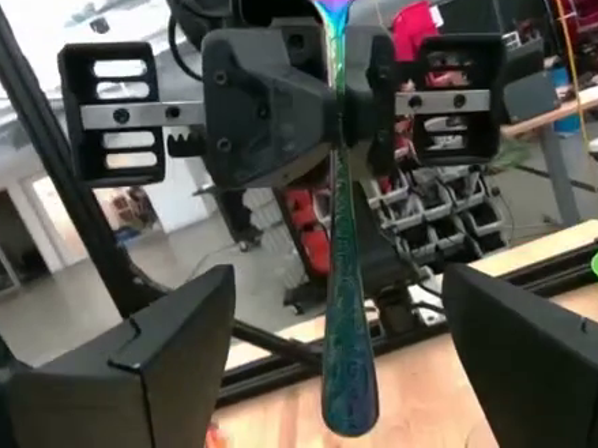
Say the move that gets the fingers lined up with the iridescent spoon at column 349, row 358.
Answer: That's 0.5 cm to the right and 2.8 cm down.
Project the fingertip-to-iridescent spoon at column 349, row 358 vector onto the approach axis: how long is it?
Answer: Something like 0.5 cm.
